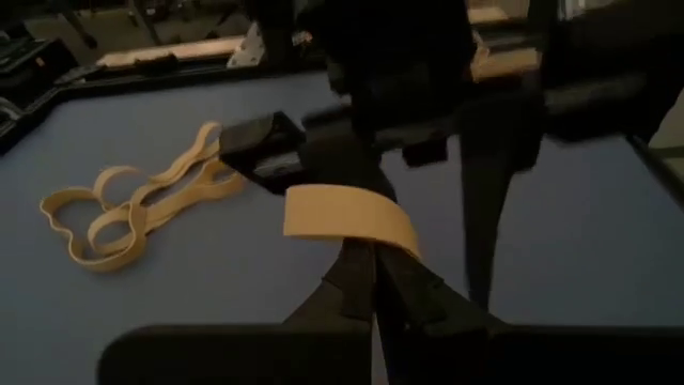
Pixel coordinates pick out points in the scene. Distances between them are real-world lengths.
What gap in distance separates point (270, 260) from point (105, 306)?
0.13 meters

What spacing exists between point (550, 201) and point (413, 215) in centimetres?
11.2

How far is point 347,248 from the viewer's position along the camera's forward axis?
0.10 meters

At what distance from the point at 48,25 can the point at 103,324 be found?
422.2cm

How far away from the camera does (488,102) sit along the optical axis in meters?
0.13

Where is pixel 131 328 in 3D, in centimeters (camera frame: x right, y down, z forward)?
(-15.5, 9.7, 25.1)

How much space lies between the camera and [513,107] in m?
0.13

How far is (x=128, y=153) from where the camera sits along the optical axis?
1.364 feet

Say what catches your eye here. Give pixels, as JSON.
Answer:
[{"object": "band", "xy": [344, 218]}]

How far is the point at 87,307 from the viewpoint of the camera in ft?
0.88

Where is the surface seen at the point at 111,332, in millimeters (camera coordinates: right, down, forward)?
(-170, 100, 251)

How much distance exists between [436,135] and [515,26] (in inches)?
17.02

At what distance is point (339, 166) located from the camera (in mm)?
146

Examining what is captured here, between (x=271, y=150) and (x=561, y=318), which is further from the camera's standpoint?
(x=561, y=318)

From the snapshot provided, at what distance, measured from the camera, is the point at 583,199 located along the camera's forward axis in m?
0.28

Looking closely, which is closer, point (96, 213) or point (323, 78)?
point (96, 213)

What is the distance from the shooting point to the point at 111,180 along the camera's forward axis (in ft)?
1.25

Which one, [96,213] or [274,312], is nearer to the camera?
[274,312]
